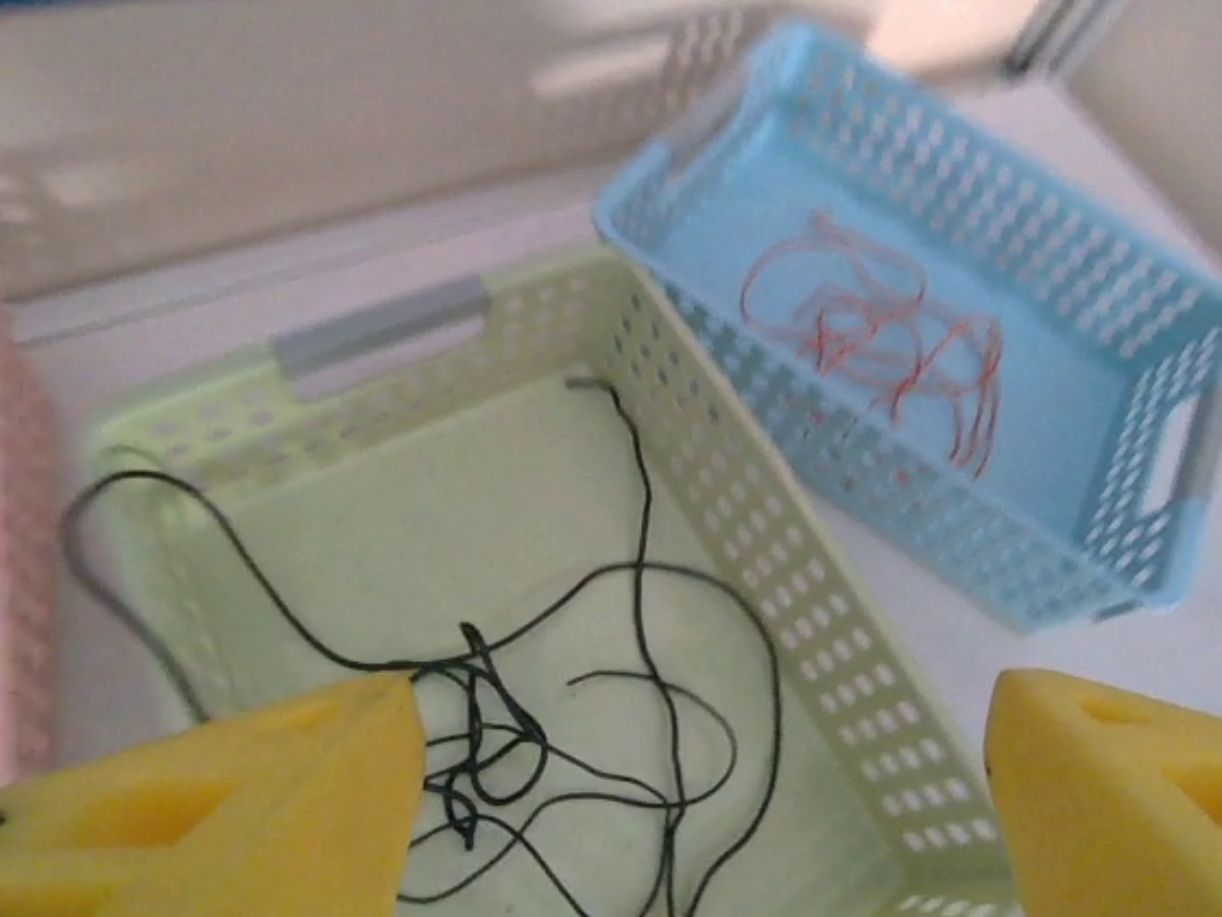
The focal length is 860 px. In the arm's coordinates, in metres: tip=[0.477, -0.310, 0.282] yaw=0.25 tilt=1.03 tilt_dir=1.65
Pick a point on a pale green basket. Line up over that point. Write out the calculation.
Pale green basket: pixel (400, 453)
Spot straight below the gripper: (514, 866)
Offset right in the image ≈ -0.066 m
Offset up in the image ≈ 0.157 m
Image right, in the arm's axes = (cos(yaw), sin(yaw)) = (cos(0.25), sin(0.25)) = (0.969, 0.247)
Image up, in the arm's axes = (-sin(yaw), cos(yaw)) = (-0.247, 0.969)
Move = offset right × image right + offset up × image up = -0.066 × (0.969, 0.247) + 0.157 × (-0.247, 0.969) = (-0.103, 0.136) m
Target = tip + move = (0.477, -0.310) + (-0.103, 0.136) = (0.374, -0.174) m
Distance to move = √((-0.103)² + 0.136²) = 0.171 m
Lined up already (within 0.02 m)? 0.171 ≥ 0.02, so no
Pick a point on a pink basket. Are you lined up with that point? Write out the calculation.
Pink basket: pixel (22, 420)
Spot straight below the gripper: (514, 866)
Offset right in the image ≈ -0.188 m
Offset up in the image ≈ 0.130 m
Image right, in the arm's axes = (cos(yaw), sin(yaw)) = (cos(0.25), sin(0.25)) = (0.969, 0.247)
Image up, in the arm's axes = (-sin(yaw), cos(yaw)) = (-0.247, 0.969)
Move = offset right × image right + offset up × image up = -0.188 × (0.969, 0.247) + 0.130 × (-0.247, 0.969) = (-0.214, 0.080) m
Target = tip + move = (0.477, -0.310) + (-0.214, 0.080) = (0.263, -0.230) m
Distance to move = √((-0.214)² + 0.080²) = 0.228 m
Lined up (within 0.02 m)? 0.228 ≥ 0.02, so no
